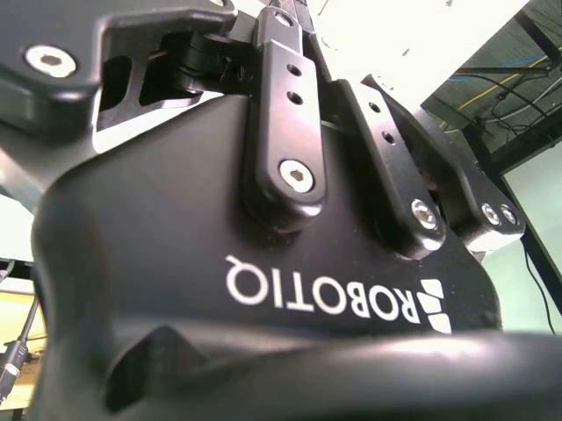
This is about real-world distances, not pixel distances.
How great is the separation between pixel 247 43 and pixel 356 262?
0.286 ft

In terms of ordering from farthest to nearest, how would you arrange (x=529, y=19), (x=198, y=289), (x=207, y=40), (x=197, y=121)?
(x=529, y=19) → (x=207, y=40) → (x=197, y=121) → (x=198, y=289)

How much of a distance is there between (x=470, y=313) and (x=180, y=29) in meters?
0.112

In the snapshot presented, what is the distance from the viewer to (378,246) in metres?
0.085

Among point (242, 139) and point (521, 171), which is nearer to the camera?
point (242, 139)

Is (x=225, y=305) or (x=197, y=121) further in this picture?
(x=197, y=121)

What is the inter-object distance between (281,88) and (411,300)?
6.4cm

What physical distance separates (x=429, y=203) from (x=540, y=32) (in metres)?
1.301

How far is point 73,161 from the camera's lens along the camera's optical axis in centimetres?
7.5

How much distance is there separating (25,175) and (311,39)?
0.367ft

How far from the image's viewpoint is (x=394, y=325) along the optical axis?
73 mm

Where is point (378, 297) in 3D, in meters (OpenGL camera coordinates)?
(0.022, -0.019, -0.076)

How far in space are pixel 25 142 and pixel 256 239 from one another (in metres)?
0.053

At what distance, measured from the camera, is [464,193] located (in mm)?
110

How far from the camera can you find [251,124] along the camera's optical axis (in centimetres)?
8.8

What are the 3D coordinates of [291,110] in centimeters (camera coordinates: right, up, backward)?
(0.3, 2.6, -9.2)

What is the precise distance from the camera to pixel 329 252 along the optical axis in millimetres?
77

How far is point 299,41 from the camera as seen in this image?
12.5cm

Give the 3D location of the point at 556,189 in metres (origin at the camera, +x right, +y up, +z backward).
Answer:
(1.040, 0.076, -1.288)

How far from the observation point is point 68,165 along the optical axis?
0.075 m

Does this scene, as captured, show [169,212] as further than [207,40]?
No

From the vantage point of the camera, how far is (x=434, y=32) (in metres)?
0.228

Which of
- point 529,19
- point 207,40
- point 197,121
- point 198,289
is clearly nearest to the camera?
point 198,289
